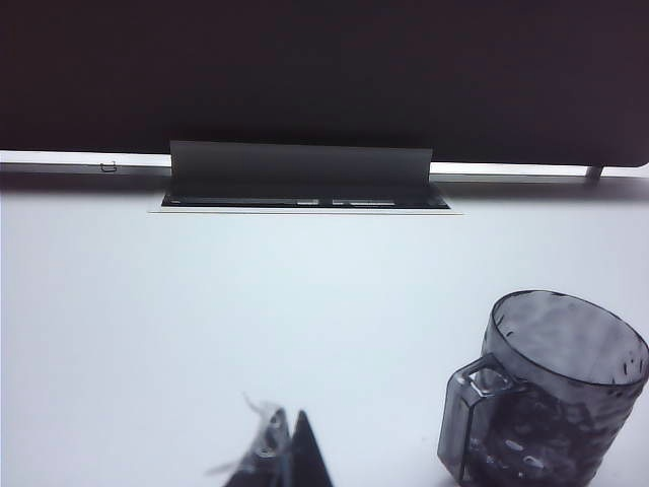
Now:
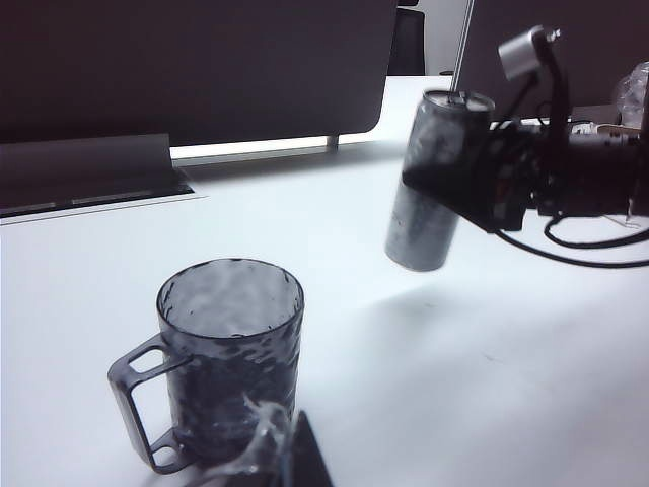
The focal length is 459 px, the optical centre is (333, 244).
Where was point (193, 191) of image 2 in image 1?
[449, 207]
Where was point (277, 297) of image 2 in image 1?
[597, 346]
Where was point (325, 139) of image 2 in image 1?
[585, 169]
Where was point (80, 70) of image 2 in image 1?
[372, 86]
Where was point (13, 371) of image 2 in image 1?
[315, 345]
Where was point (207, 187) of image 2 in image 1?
[461, 205]
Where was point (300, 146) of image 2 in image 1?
[555, 174]
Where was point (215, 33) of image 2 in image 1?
[499, 55]
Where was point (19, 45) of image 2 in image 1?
[330, 61]
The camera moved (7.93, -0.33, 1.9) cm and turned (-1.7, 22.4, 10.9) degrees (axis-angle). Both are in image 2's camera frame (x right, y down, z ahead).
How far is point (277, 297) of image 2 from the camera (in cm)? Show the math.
Match in image 1: (597, 346)
Lens distortion: small
Corrected for the turn = (597, 346) rotated by (1.7, -22.4, -10.9) degrees = (404, 290)
Shift in x = 404 − 277 = 127 px
Pixels from centre = 404 − 333 = 71 px
Depth = (focal length × move right − pixels from centre × move ahead) / shift = (459 × 7.93 − 71 × 1.9) / 127 = (3639.87 − 134.9) / 127 = 3504.97 / 127 = 27.6 cm
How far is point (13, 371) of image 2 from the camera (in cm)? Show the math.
Match in image 1: (315, 345)
Lens distortion: small
Corrected for the turn = (315, 345) rotated by (1.7, -22.4, -10.9) degrees = (145, 359)
Shift in x = 145 − 13 = 132 px
Pixels from centre = 145 − 333 = -188 px
Depth = (focal length × move right − pixels from centre × move ahead) / shift = (459 × 7.93 − (-188) × 1.9) / 132 = (3639.87 − (-357.2)) / 132 = 3997.07 / 132 = 30.3 cm
